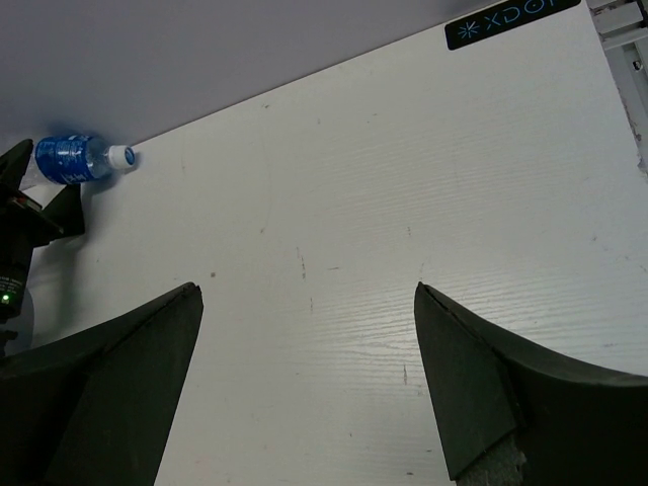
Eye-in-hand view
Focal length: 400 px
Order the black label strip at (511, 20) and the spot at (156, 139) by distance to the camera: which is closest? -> the black label strip at (511, 20)
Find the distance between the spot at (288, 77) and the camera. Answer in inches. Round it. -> around 18 inches
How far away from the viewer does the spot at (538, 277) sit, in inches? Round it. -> around 11 inches
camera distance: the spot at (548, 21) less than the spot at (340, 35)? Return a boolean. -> true
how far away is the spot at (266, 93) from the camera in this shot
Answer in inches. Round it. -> around 19 inches
